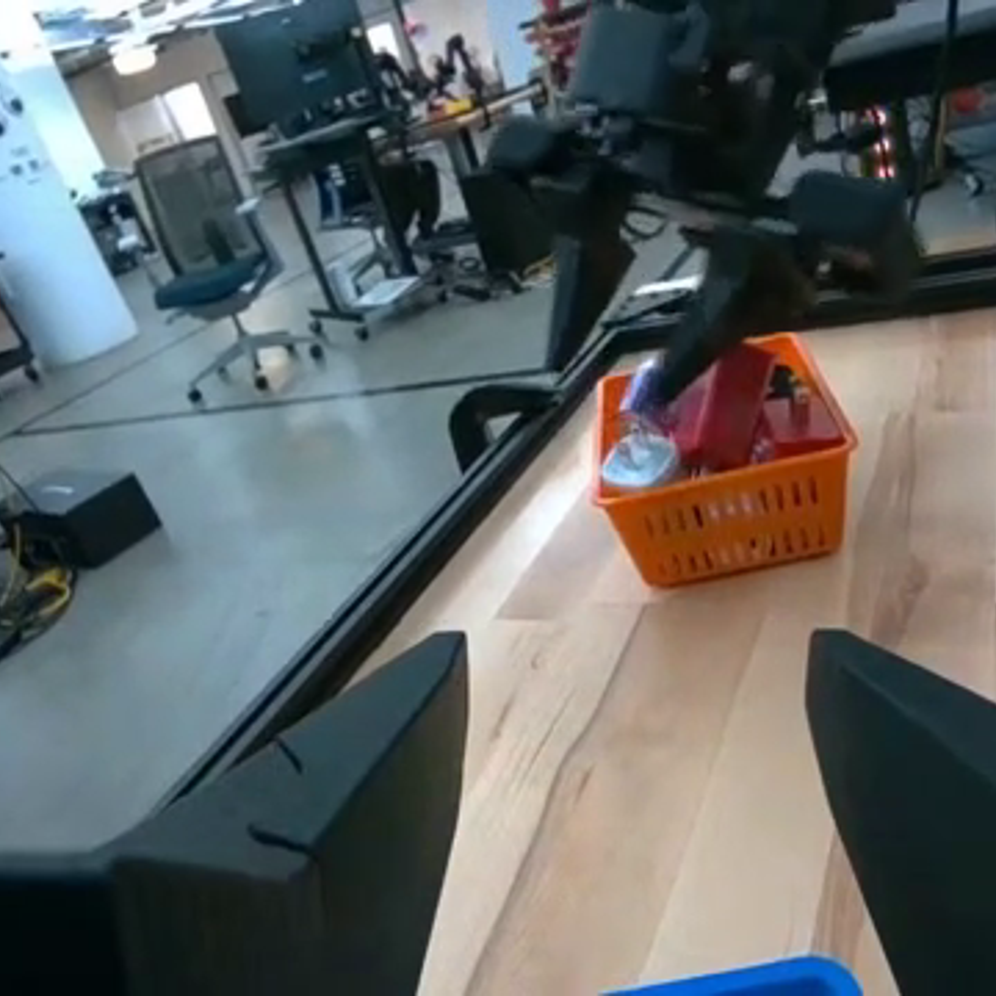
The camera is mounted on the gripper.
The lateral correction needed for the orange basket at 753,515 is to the right.
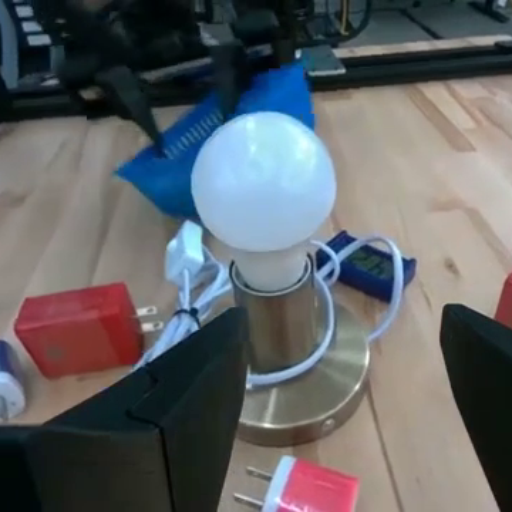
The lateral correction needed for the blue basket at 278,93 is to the left.
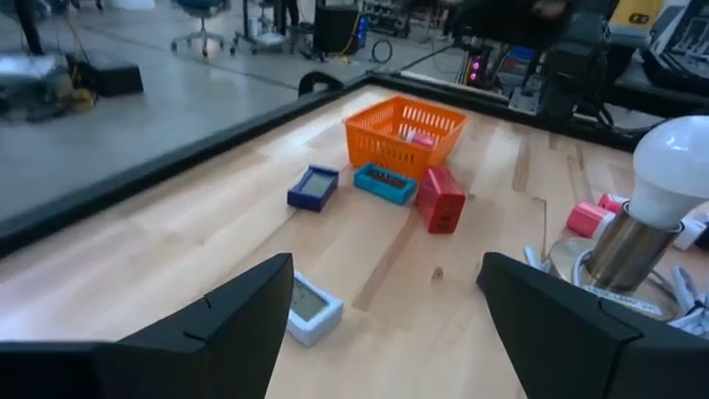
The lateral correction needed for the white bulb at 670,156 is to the right.
